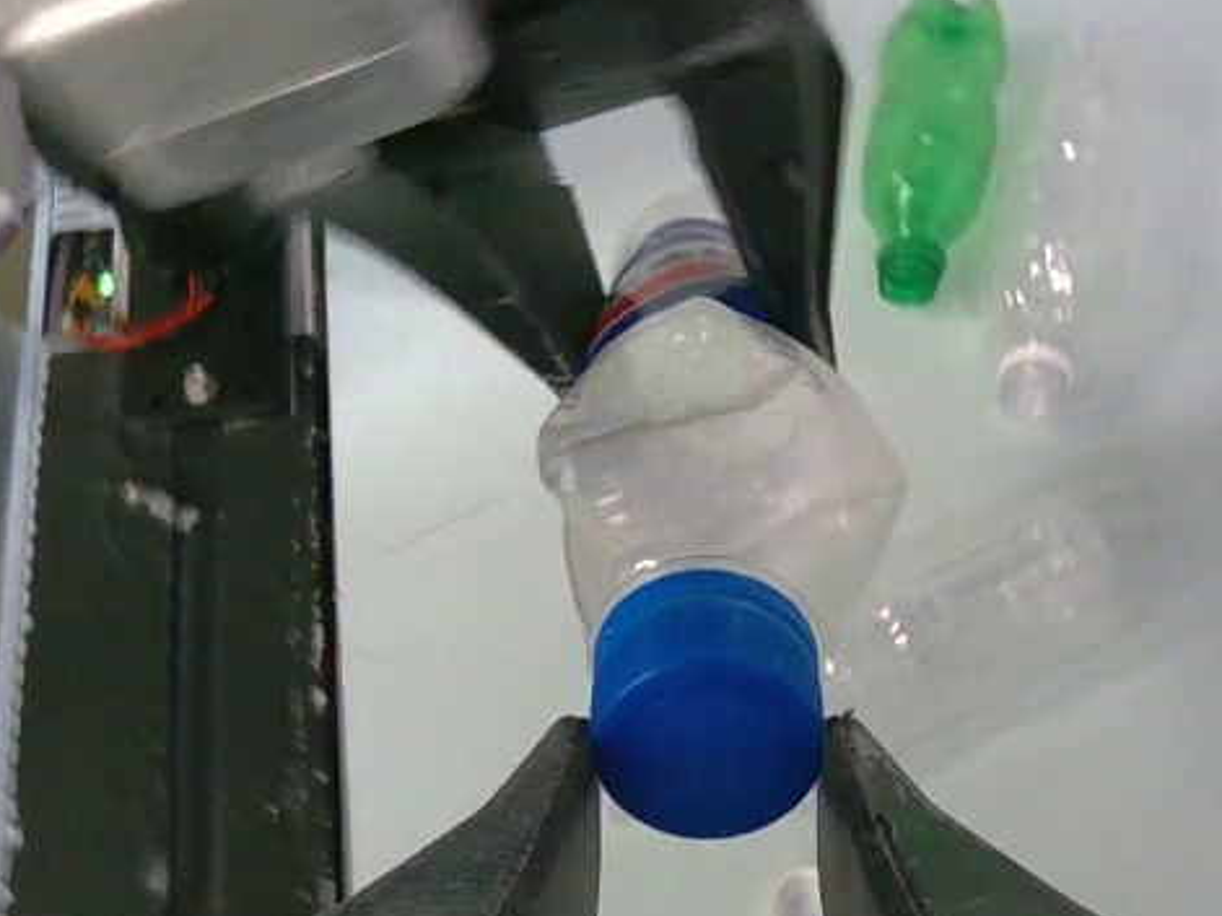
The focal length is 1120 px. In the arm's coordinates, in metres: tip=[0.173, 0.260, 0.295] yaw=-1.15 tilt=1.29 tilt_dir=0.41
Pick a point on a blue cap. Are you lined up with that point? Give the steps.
Blue cap: pixel (709, 717)
Where the gripper would land, going straight down: (709, 737)
Error right in the image ≈ -0.001 m
Error up in the image ≈ -0.002 m
Image right, in the arm's axes = (cos(yaw), sin(yaw)) = (cos(-1.15), sin(-1.15)) = (0.408, -0.913)
Image up, in the arm's axes = (-sin(yaw), cos(yaw)) = (0.913, 0.408)
Move = error right × image right + error up × image up = -0.001 × (0.408, -0.913) + (-0.002) × (0.913, 0.408) = (-0.002, 0.000) m
New position = tip + move = (0.173, 0.260) + (-0.002, 0.000) = (0.171, 0.260) m
Length of the move = √((-0.002)² + 0.000²) = 0.002 m
Lined up (within 0.02 m)? 0.002 < 0.02, so yes
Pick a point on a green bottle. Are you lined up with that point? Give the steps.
Green bottle: pixel (930, 141)
Where the gripper would land, going straight down: (709, 737)
Error right in the image ≈ 0.105 m
Error up in the image ≈ 0.351 m
Image right, in the arm's axes = (cos(yaw), sin(yaw)) = (cos(-1.15), sin(-1.15)) = (0.408, -0.913)
Image up, in the arm's axes = (-sin(yaw), cos(yaw)) = (0.913, 0.408)
Move = error right × image right + error up × image up = 0.105 × (0.408, -0.913) + 0.351 × (0.913, 0.408) = (0.363, 0.047) m
New position = tip + move = (0.173, 0.260) + (0.363, 0.047) = (0.536, 0.307) m
Length of the move = √(0.363² + 0.047²) = 0.366 m
Lined up (within 0.02 m)? 0.366 ≥ 0.02, so no
